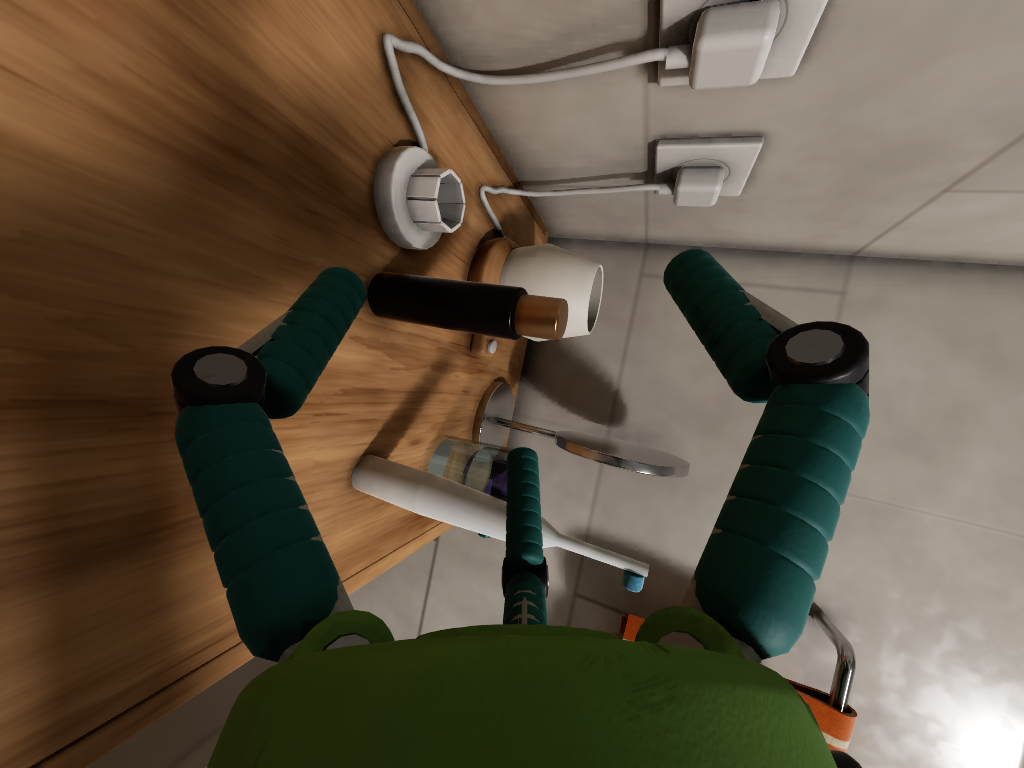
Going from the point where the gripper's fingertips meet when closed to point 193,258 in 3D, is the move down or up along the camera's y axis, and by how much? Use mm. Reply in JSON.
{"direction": "up", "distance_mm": 45}

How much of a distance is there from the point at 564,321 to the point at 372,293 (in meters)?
0.135

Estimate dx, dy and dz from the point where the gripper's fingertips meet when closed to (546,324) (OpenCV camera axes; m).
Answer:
(0.019, -0.025, 0.091)

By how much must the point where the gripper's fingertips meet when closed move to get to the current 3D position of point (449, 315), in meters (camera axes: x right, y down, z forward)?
(-0.042, -0.034, 0.111)

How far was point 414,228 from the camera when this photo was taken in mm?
270

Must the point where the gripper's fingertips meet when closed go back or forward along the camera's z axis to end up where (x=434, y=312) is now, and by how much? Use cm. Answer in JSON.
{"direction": "forward", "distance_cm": 11.5}

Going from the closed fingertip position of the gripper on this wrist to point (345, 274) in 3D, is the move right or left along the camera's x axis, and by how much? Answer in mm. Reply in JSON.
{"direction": "left", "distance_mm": 48}

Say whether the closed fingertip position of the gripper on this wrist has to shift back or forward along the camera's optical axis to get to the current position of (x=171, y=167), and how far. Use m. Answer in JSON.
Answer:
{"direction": "forward", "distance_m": 0.021}

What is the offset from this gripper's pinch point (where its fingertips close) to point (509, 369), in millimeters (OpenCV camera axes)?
(-5, -11, 419)

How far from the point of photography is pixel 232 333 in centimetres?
18.4

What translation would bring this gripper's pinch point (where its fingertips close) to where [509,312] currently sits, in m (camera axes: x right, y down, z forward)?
(-0.003, -0.032, 0.094)

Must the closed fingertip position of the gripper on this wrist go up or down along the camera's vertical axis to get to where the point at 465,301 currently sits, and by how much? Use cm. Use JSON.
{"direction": "up", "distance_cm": 4.1}

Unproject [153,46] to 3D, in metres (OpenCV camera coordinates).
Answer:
(-0.134, -0.126, 0.139)

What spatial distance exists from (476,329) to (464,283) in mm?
31

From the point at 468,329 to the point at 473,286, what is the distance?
28 millimetres

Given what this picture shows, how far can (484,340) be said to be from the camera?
0.409m

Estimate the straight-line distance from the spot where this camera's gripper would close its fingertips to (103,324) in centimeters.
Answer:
15.7

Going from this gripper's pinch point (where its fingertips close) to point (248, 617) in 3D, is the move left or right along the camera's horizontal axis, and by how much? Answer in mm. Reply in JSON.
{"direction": "left", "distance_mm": 38}

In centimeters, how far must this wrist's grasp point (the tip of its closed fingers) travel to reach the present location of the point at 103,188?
16.1

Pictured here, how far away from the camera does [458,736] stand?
0.097 ft
